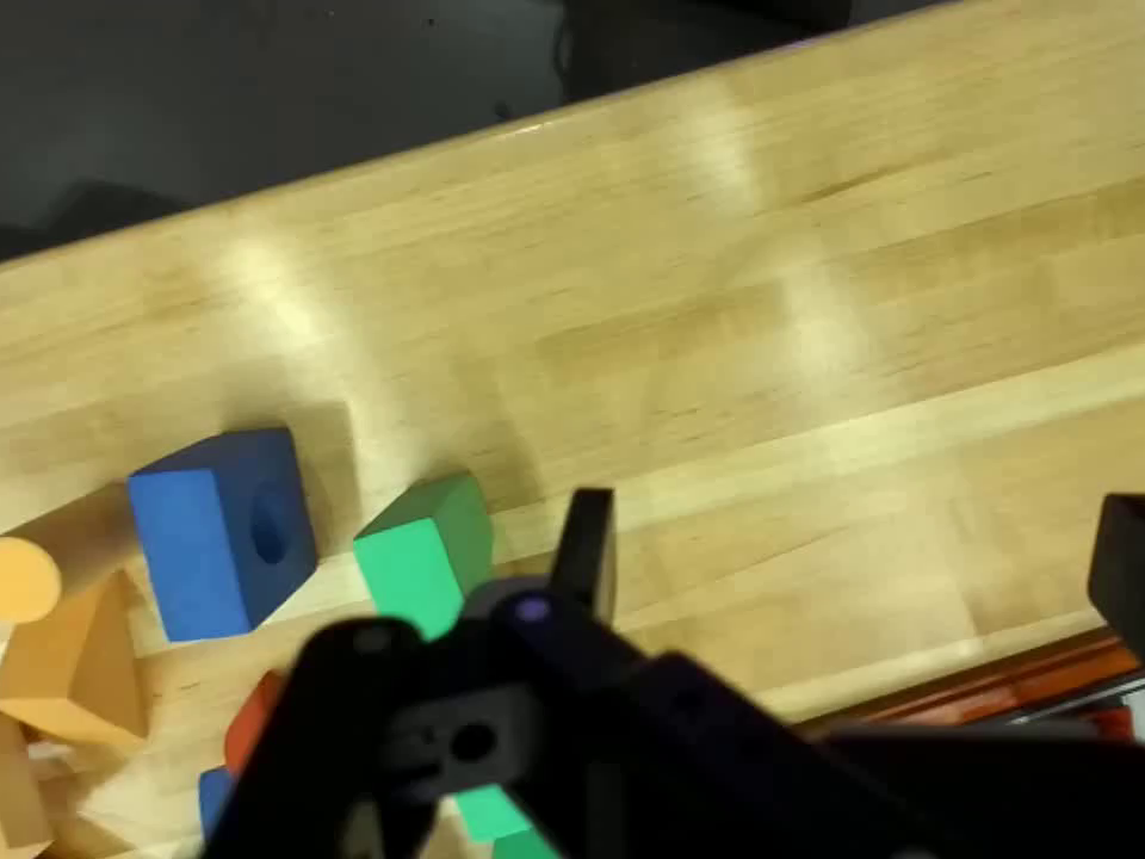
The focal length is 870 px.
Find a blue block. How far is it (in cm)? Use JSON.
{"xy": [208, 532], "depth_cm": 35.8}
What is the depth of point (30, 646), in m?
0.411
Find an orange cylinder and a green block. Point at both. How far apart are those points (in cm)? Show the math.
Orange cylinder: at (14, 580), depth ≈ 36.1 cm
Green block: at (412, 570), depth ≈ 36.2 cm
Difference across the image ≈ 16.3 cm
Depth difference = 36.2 − 36.1 = 0.1 cm
Straight-line distance = √(difference across the image² + depth difference²) = √(16.3² + 0.1²) = 16.3 cm
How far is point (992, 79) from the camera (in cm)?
40.5
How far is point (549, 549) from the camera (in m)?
0.444
